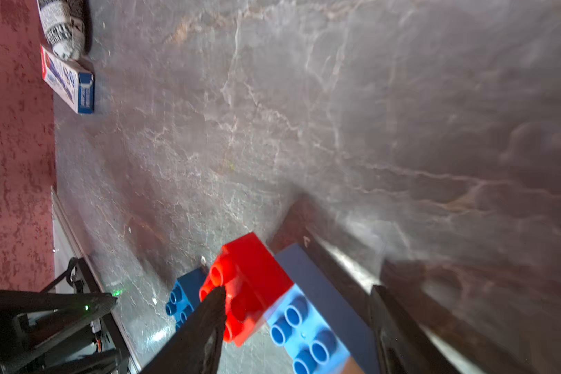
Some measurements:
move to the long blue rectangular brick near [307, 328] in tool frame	5 mm to the right, 17 mm down, 1 mm forward.
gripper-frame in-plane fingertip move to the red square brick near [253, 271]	19 mm to the left, 2 mm up.
